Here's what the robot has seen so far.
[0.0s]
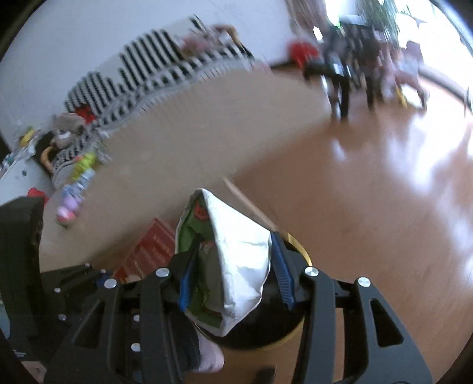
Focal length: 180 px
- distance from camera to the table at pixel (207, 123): 11 inches
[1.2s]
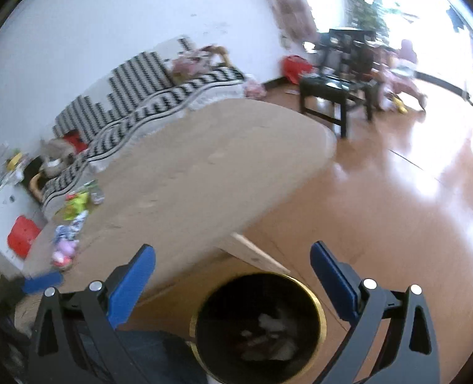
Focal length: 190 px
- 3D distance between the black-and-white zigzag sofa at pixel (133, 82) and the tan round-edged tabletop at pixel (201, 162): 56 inches
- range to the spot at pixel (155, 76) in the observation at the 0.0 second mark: 45 inches
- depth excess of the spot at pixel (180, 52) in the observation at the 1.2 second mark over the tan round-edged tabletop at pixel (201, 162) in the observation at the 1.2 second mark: 35 inches
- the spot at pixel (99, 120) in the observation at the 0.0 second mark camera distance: 34 inches
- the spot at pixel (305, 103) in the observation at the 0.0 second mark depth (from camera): 10 inches
